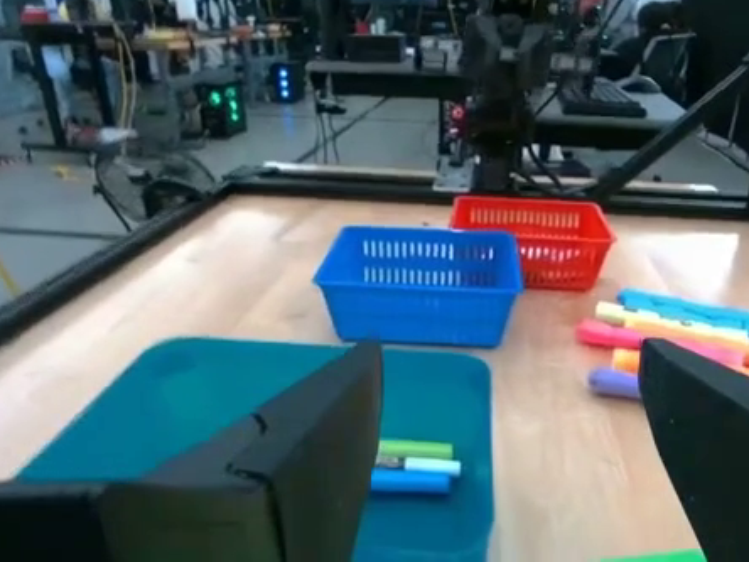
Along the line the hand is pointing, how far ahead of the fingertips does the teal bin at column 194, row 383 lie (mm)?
175 mm

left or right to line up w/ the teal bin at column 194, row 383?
Left

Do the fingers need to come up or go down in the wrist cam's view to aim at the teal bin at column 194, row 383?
Down

